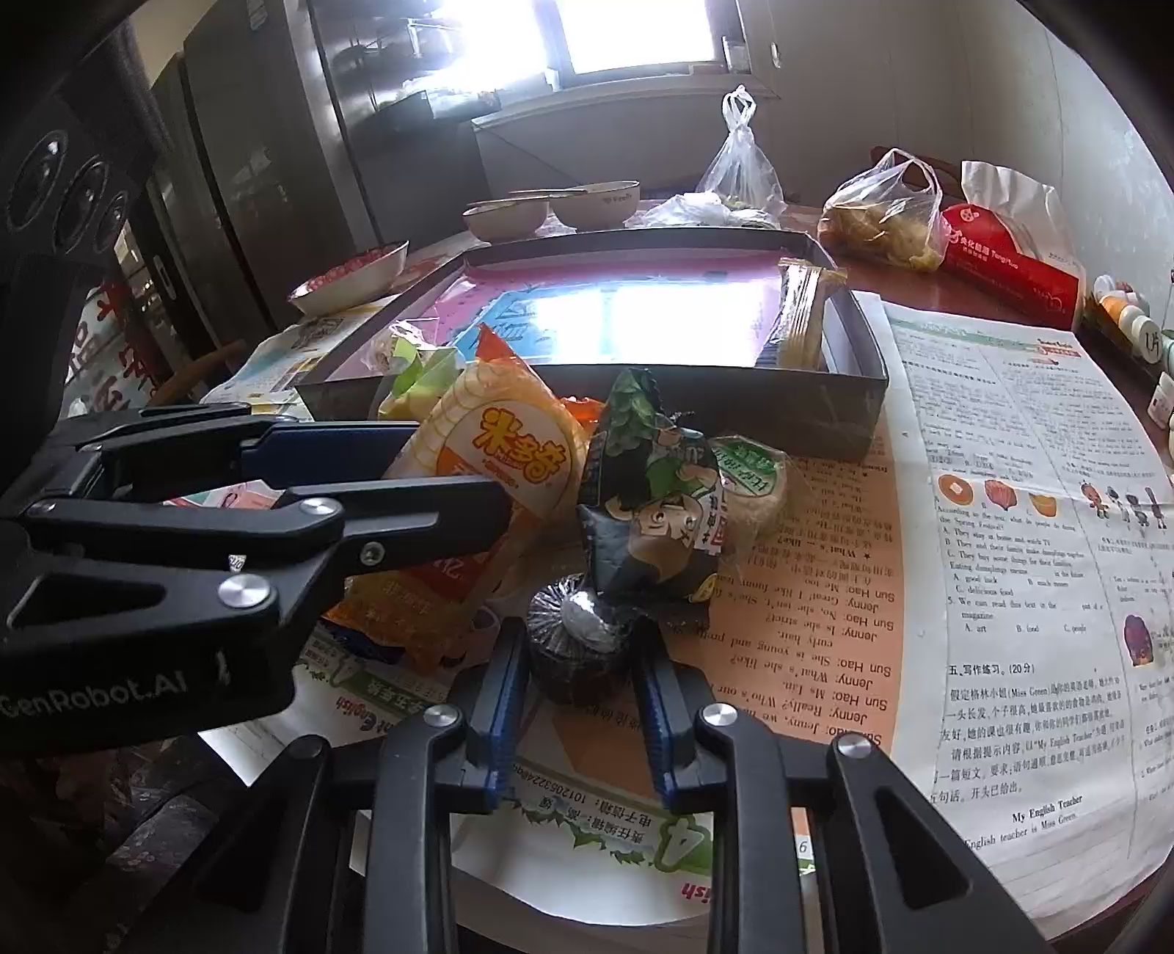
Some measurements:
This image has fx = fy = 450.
| farther item, the small dark round snack at x=577, y=637 vs the newspaper at x=853, y=621 | the newspaper |
| width of the small dark round snack at x=577, y=637 in scene | 0.02 m |
